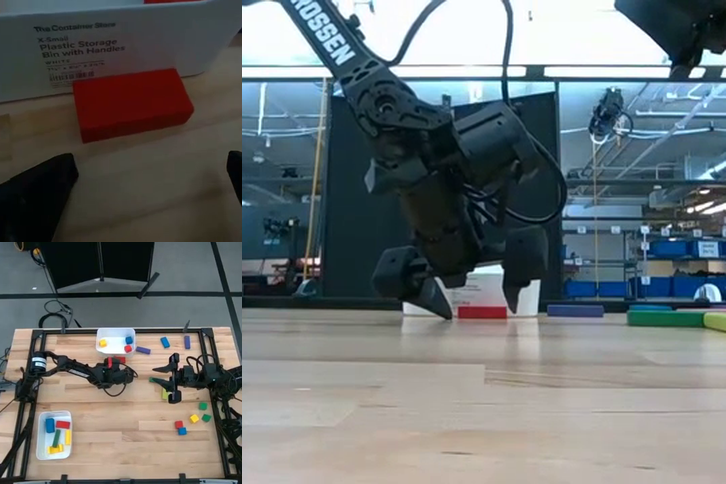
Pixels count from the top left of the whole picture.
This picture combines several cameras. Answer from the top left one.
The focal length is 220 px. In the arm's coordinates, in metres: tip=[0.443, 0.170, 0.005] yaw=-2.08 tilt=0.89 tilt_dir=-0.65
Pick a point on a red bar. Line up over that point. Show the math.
Red bar: at (131, 103)
Spot straight below the gripper: (150, 163)
Error right in the picture ≈ -0.012 m
Error up in the picture ≈ 0.025 m
Picture right, in the arm's axes = (cos(yaw), sin(yaw)) = (cos(-2.08), sin(-2.08)) = (-0.487, -0.873)
Picture up, in the arm's axes = (-sin(yaw), cos(yaw)) = (0.873, -0.487)
Move = error right · picture right + error up · picture up = -0.012 · (-0.487, -0.873) + 0.025 · (0.873, -0.487) = (0.028, -0.002) m
Goal = tip + move = (0.443, 0.170) + (0.028, -0.002) = (0.471, 0.168) m
Distance to move = √(0.028² + (-0.002)²) = 0.028 m
Lined up before moving (within 0.02 m)? 0.028 ≥ 0.02, so no
